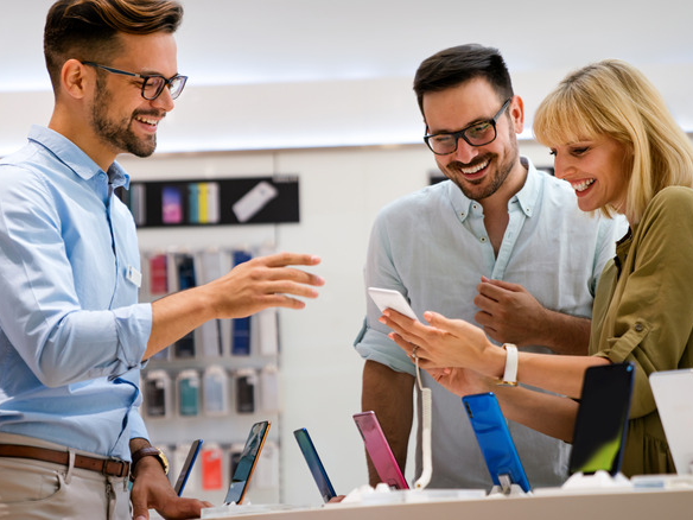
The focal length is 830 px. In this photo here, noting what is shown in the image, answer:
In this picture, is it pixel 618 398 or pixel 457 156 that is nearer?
pixel 618 398

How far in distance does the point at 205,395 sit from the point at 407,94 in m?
2.28

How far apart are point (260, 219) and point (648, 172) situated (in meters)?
3.58

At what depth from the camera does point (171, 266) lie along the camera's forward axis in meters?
5.13

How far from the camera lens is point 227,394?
5092 millimetres

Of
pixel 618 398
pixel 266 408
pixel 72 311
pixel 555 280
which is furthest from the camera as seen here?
pixel 266 408

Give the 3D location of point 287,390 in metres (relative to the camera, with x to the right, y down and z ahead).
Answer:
(-0.37, 0.81, 5.19)

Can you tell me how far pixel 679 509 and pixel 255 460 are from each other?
35.9 inches

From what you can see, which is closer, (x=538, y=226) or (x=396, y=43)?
(x=538, y=226)

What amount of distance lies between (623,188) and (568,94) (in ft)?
0.91

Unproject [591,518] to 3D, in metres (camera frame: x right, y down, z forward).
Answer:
(0.36, 0.38, 1.22)

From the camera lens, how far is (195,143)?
537 centimetres

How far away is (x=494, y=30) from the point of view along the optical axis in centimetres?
512

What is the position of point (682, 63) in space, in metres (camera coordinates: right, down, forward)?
(2.17, -1.27, 5.38)

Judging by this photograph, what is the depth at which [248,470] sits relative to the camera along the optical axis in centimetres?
181

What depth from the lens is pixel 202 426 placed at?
5.15 metres

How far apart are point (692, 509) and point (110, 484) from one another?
48.8 inches

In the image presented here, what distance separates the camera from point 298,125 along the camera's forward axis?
535 centimetres

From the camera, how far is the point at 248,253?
5.19 meters

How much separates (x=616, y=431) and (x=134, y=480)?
48.4 inches

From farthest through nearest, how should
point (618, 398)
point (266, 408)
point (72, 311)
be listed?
point (266, 408), point (72, 311), point (618, 398)

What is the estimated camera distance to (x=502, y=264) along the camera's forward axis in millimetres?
2548

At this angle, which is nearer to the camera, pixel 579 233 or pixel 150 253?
pixel 579 233
